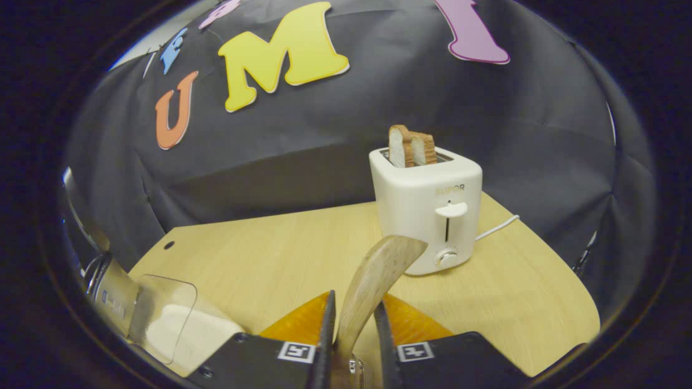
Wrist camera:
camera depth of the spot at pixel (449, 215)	21 cm
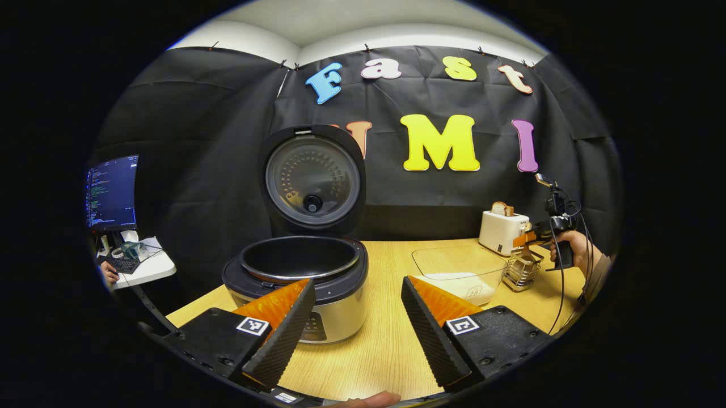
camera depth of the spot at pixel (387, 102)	72 cm
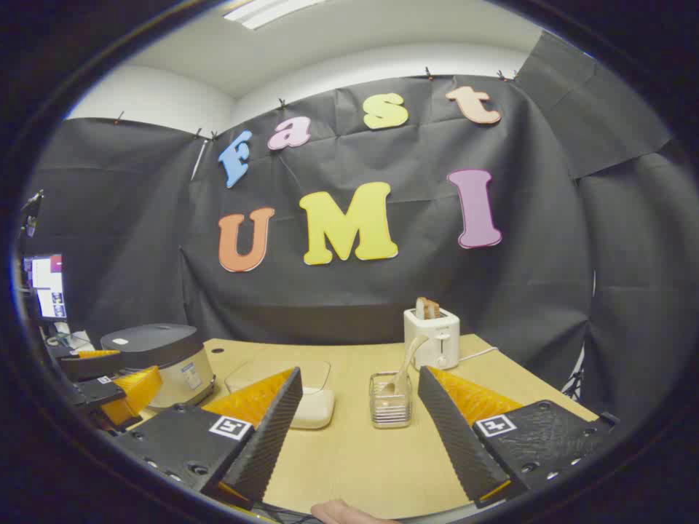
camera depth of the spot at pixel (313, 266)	89 cm
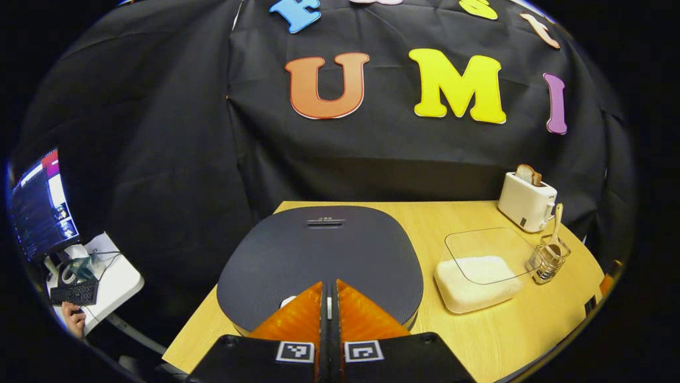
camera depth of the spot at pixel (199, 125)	65 cm
